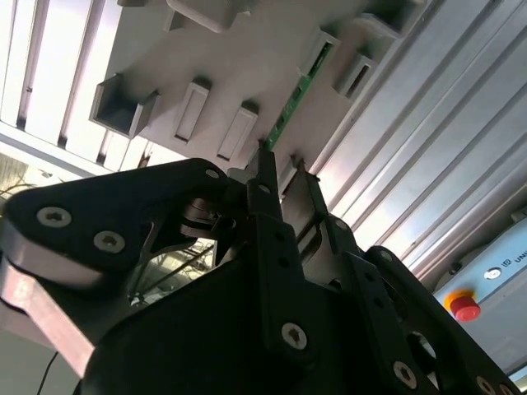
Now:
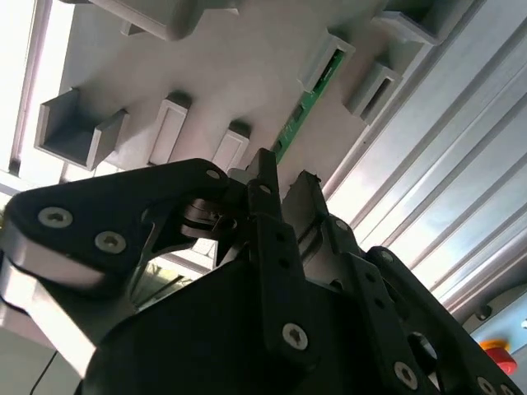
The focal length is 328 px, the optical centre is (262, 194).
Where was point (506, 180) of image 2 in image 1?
[468, 151]
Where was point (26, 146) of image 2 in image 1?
[75, 122]
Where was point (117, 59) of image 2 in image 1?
[153, 50]
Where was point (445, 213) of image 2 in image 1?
[421, 179]
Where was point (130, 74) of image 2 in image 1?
[163, 62]
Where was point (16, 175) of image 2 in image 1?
[63, 148]
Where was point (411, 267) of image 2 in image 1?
[393, 229]
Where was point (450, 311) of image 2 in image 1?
[428, 270]
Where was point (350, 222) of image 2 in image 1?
[340, 188]
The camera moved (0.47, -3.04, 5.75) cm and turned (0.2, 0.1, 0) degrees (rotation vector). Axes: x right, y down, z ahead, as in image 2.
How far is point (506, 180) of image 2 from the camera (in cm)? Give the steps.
Match in image 1: (468, 151)
Lens distortion: small
Without the rotation = (468, 151) rotated by (-0.2, -0.1, 0) degrees = (467, 152)
Shift in x = 467 − 506 = -39 px
Pixels from centre = 467 − 262 = 205 px
Depth = (focal length × move right − pixels from centre × move ahead) ÷ shift = (328 × 0.47 − 205 × 5.75) ÷ (-39) = (154.16 − 1178.75) ÷ (-39) = -1024.59 ÷ (-39) = 26.3 cm
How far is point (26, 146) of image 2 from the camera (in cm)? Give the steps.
Match in image 1: (75, 122)
Lens distortion: small
Without the rotation = (75, 122) rotated by (-0.2, -0.1, 0) degrees = (74, 123)
Shift in x = 74 − 26 = 48 px
Pixels from centre = 74 − 262 = -188 px
Depth = (focal length × move right − pixels from centre × move ahead) ÷ shift = (328 × 0.47 − (-188) × 5.75) ÷ 48 = (154.16 − (-1081)) ÷ 48 = 1235.16 ÷ 48 = 25.7 cm
